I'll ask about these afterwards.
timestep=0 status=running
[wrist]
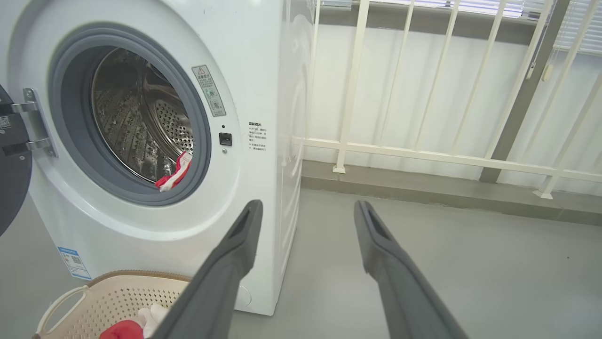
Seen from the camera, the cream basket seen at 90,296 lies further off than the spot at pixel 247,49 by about 15.7 centimetres.
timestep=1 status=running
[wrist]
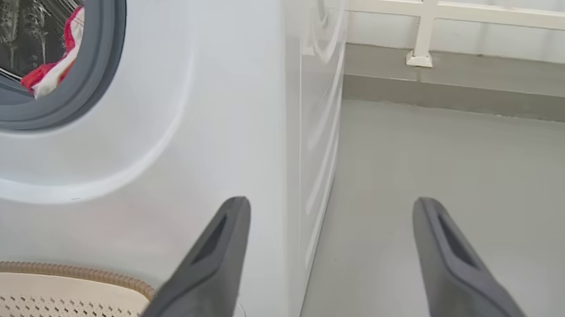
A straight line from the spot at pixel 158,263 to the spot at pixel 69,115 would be 18.1 centimetres long.
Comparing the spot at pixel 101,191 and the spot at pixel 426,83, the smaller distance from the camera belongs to the spot at pixel 101,191.
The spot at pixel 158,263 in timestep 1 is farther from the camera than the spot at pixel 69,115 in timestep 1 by 6.1 centimetres.
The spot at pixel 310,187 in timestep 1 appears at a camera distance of 49.3 centimetres.
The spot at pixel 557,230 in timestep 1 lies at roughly 70.2 centimetres from the camera.
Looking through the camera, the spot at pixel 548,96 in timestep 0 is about 112.6 centimetres away.
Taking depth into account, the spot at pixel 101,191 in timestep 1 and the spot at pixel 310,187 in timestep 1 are 22.5 centimetres apart.
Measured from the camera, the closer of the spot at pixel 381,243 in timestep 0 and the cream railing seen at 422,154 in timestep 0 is the spot at pixel 381,243 in timestep 0.
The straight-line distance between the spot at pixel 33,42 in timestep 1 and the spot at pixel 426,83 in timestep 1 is 88.1 centimetres.
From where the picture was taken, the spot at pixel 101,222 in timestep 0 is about 51.3 centimetres away.
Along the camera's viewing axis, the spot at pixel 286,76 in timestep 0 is 37.1 centimetres out.
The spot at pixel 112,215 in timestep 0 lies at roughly 52.1 centimetres from the camera.
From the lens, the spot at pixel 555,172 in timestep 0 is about 117.1 centimetres away.
